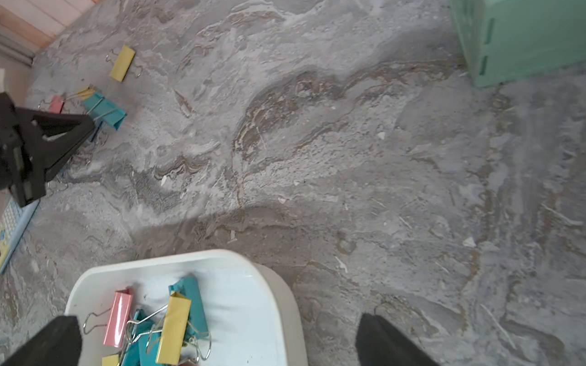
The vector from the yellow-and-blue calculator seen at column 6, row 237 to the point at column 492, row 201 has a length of 69.8 centimetres.
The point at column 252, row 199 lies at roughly 30.1 centimetres from the camera.
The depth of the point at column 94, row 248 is 38.4 centimetres.
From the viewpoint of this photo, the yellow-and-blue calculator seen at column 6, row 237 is 46.9 centimetres away.
